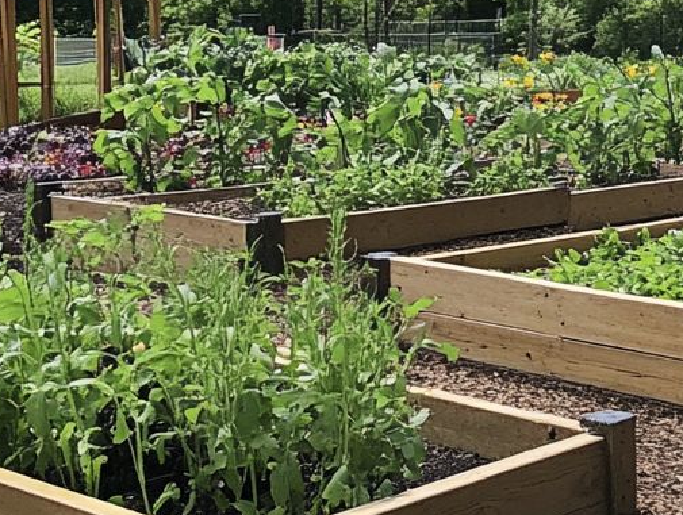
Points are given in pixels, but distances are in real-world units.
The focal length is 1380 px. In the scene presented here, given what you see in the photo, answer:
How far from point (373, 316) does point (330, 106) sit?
18.3 feet

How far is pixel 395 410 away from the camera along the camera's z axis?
141 inches

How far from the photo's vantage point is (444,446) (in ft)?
13.6

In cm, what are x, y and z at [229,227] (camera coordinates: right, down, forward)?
(-57, -16, 725)

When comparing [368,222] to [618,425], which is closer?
[618,425]

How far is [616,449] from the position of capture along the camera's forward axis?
3805mm

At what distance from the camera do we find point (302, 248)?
7149 millimetres

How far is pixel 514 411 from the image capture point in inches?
158

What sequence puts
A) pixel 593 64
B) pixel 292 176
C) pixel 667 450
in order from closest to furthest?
pixel 667 450 → pixel 292 176 → pixel 593 64

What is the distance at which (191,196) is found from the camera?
8483 millimetres

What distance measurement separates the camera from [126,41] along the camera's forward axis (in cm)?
1237

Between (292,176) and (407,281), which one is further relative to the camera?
(292,176)

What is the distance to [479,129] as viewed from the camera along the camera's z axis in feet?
32.6

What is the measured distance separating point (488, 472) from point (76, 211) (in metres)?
5.07

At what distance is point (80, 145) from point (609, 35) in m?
22.5

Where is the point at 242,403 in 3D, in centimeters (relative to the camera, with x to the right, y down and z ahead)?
(-23, 34, 341)

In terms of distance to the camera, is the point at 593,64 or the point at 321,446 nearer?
the point at 321,446

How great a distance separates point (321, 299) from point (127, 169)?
5.35 metres

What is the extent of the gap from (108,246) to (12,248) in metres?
4.41

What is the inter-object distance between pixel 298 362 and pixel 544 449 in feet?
2.31

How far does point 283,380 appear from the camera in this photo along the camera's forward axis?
357 centimetres

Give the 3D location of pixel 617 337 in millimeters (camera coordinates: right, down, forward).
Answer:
(1037, 305, 5179)

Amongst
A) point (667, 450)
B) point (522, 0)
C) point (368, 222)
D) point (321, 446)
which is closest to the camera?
point (321, 446)
